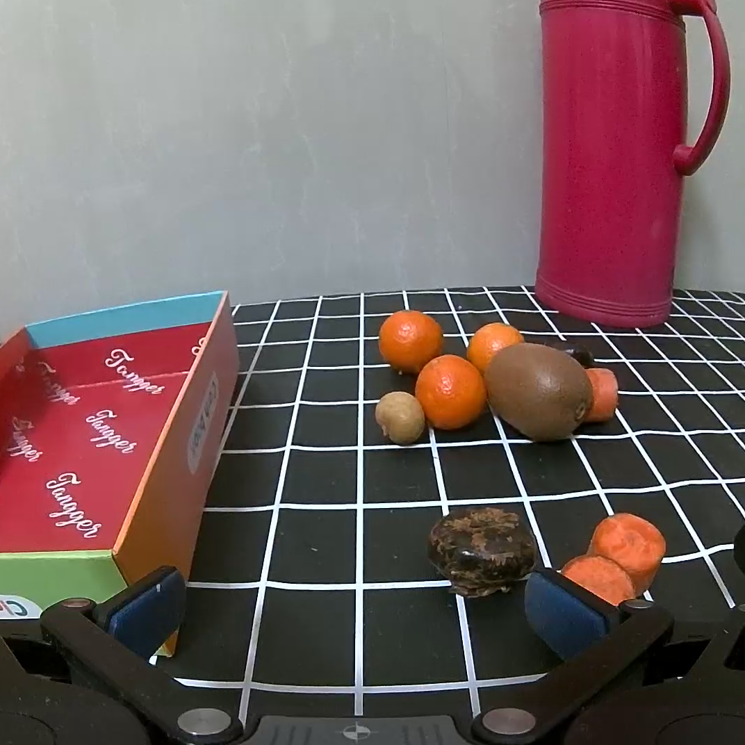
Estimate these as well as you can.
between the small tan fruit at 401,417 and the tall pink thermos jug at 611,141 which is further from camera The tall pink thermos jug sits farther back.
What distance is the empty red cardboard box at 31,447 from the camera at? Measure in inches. Estimated at 12 inches.
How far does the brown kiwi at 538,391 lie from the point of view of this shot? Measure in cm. 25 centimeters.
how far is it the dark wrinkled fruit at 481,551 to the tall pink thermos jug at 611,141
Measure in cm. Around 34 centimeters, point to point.
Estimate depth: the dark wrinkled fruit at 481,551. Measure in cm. 18 centimeters, roughly.
